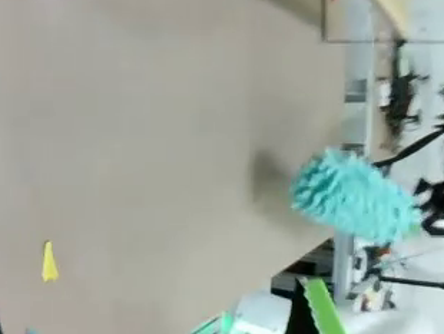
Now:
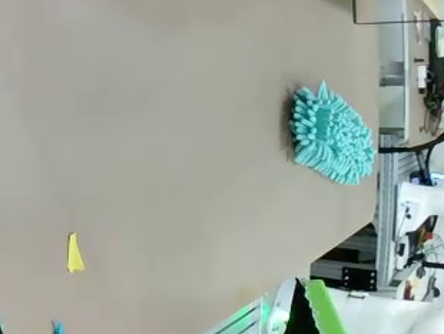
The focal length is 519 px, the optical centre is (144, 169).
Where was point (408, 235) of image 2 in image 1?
[366, 250]
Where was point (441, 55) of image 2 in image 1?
[403, 74]
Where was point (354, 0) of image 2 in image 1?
[324, 18]
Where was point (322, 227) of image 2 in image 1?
[286, 240]
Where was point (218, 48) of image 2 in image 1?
[194, 60]
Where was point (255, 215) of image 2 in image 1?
[223, 227]
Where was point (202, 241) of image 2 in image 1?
[172, 252]
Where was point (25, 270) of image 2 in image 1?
[0, 277]
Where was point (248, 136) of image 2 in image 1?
[219, 149]
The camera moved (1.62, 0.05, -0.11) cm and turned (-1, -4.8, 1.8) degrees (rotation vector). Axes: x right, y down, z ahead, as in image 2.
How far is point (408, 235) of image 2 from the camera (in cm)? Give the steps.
Match in image 1: (366, 250)
Lens distortion: too large to triangulate
Depth ≈ 200.4 cm
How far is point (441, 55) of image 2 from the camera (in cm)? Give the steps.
Match in image 1: (403, 74)
Lens distortion: too large to triangulate
Depth ≈ 219.1 cm
